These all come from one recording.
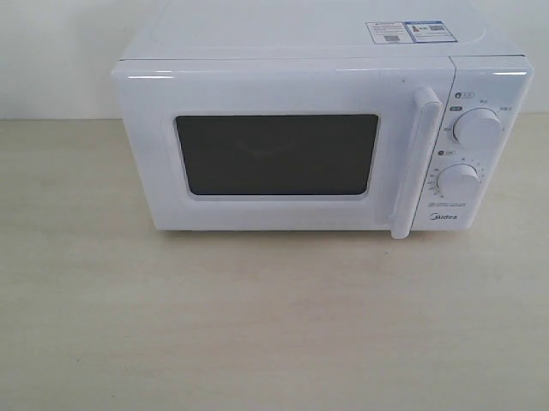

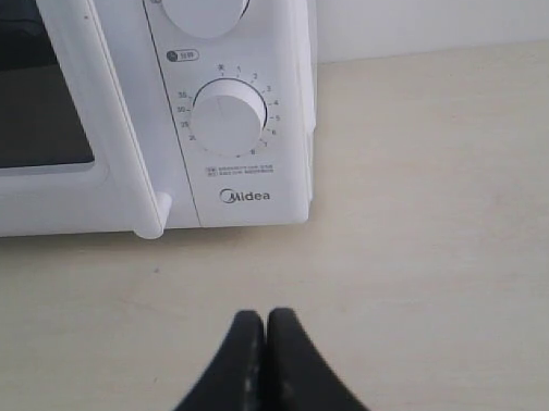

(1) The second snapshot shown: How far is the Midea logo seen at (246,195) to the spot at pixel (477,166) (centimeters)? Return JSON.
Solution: {"answer_cm": 20.4}
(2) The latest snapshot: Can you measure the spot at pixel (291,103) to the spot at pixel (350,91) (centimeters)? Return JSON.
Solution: {"answer_cm": 28.5}
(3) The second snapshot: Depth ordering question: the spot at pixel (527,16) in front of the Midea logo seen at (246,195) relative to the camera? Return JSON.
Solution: {"answer": false}
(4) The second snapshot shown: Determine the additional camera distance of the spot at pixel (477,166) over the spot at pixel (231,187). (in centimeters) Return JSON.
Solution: {"answer_cm": 8.1}
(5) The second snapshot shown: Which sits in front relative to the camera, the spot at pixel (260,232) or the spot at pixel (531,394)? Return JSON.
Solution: {"answer": "spot at pixel (531,394)"}
